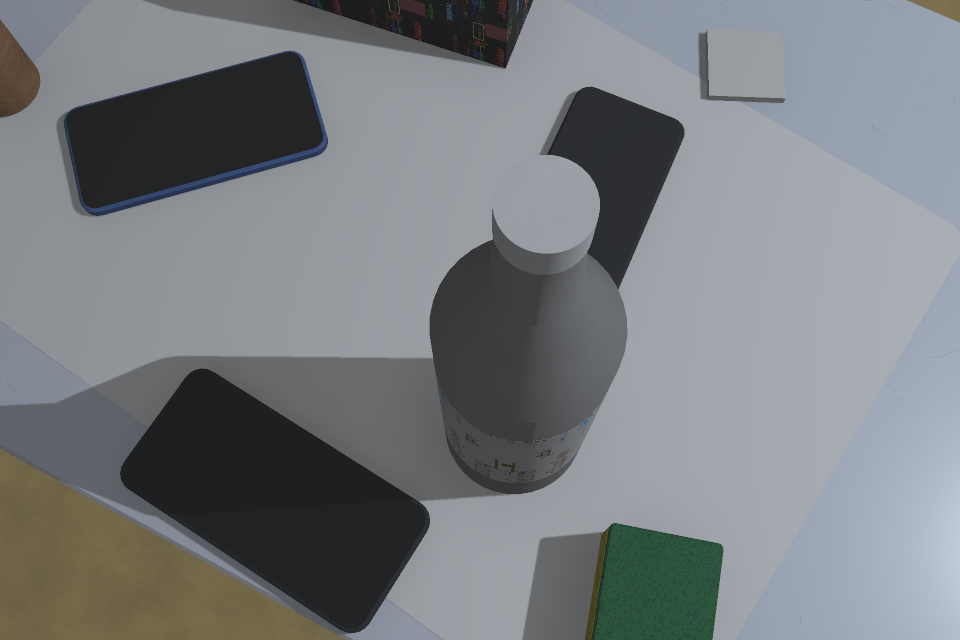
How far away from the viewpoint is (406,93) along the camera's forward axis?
25.22 inches

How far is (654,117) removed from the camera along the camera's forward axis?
62.6 centimetres

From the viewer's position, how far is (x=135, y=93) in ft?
2.072

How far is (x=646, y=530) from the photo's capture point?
1.709ft

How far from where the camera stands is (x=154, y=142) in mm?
622

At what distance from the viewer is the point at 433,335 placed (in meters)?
0.396

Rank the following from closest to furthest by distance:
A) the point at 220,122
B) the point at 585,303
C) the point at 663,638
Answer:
the point at 585,303, the point at 663,638, the point at 220,122

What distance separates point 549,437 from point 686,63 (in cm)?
32.1

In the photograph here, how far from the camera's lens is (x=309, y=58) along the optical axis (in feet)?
2.126

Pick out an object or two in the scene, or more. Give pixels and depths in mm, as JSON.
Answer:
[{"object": "bottle", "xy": [527, 331], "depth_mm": 350}]

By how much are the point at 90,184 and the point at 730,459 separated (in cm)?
39.9

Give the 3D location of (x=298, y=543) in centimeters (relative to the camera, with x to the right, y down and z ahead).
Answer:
(-9.6, 11.8, 55.1)

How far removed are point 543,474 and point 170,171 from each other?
28.7 centimetres

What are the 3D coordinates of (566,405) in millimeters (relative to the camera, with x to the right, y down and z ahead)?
(32, 31, 385)

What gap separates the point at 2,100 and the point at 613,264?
0.372 meters

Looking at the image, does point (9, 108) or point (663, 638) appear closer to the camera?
point (663, 638)

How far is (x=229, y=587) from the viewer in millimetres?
1467

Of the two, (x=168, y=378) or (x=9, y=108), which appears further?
(x=9, y=108)
